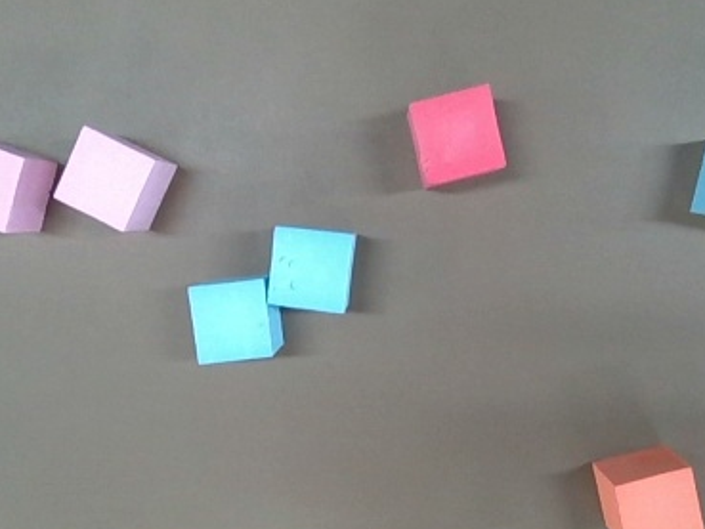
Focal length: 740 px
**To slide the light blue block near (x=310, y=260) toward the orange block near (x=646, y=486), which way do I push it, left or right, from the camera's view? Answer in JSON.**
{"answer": "right"}

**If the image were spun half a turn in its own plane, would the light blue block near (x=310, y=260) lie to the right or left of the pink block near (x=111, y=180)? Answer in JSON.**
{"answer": "left"}

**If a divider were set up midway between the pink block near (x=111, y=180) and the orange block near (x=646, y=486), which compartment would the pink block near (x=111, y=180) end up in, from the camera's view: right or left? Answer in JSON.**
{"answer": "left"}

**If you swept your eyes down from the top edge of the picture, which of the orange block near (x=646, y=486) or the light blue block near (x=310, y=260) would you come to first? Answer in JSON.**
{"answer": "the light blue block"}

